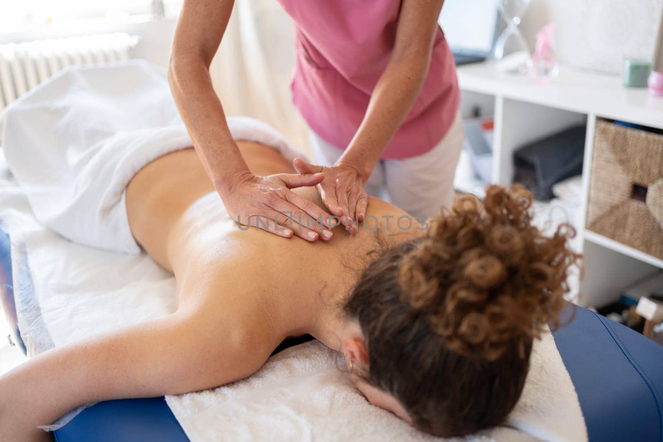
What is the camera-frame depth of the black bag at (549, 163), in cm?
241.2
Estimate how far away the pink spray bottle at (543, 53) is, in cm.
243.9
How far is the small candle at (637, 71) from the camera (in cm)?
209.4
